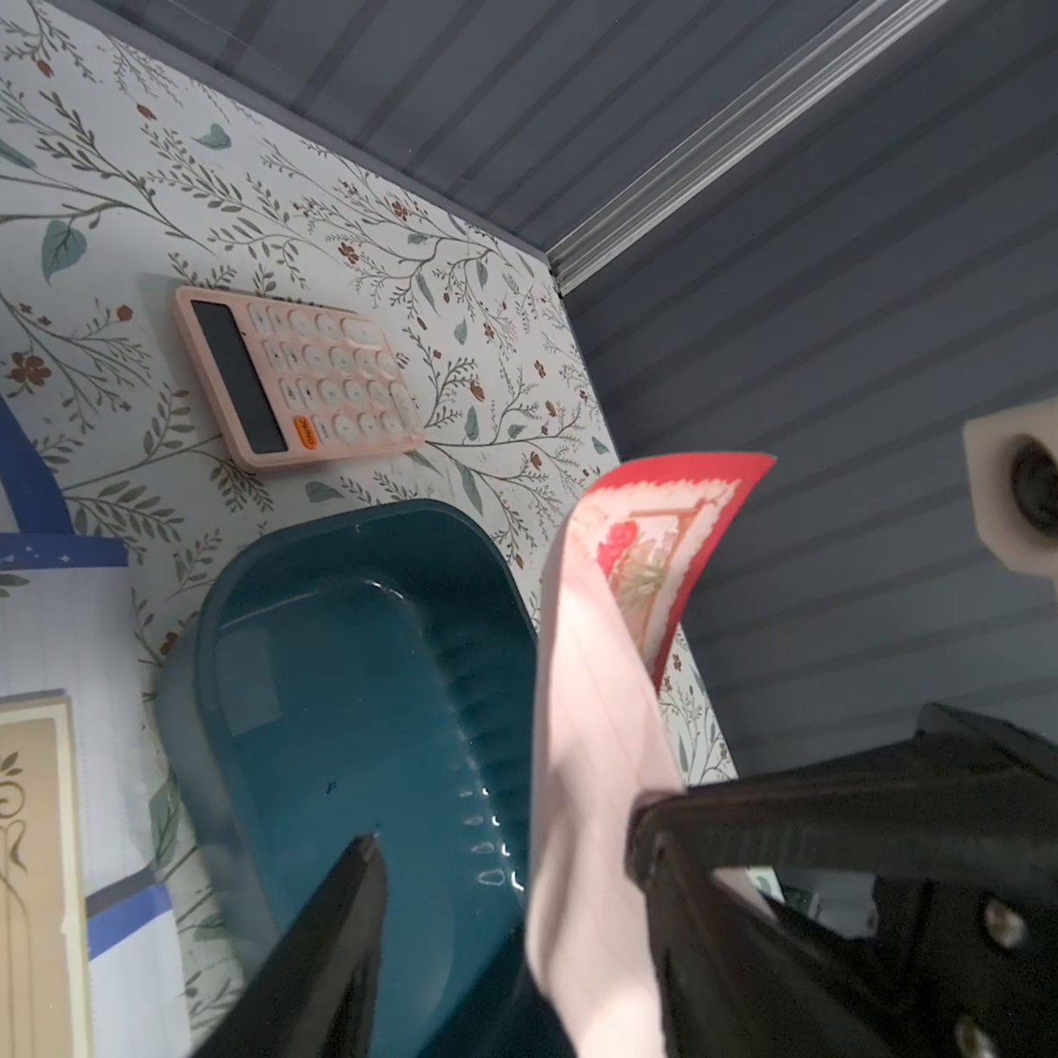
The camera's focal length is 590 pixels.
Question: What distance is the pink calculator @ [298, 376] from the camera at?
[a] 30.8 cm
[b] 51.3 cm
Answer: [a] 30.8 cm

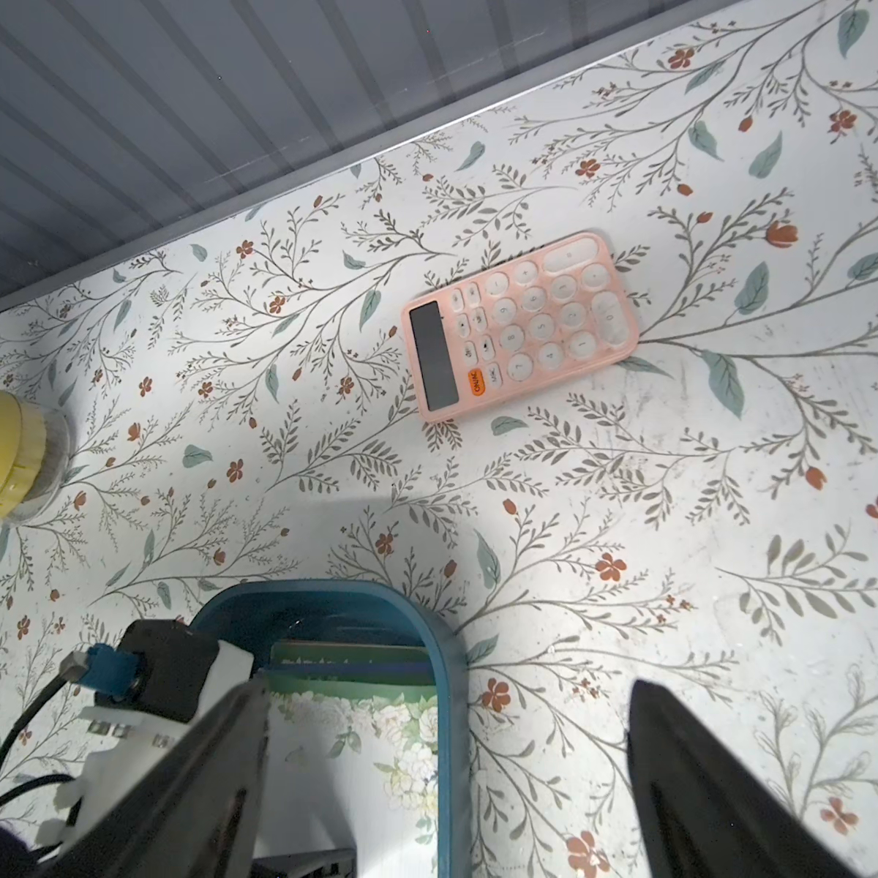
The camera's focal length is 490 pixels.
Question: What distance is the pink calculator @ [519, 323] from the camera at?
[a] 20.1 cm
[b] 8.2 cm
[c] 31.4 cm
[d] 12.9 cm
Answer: [c] 31.4 cm

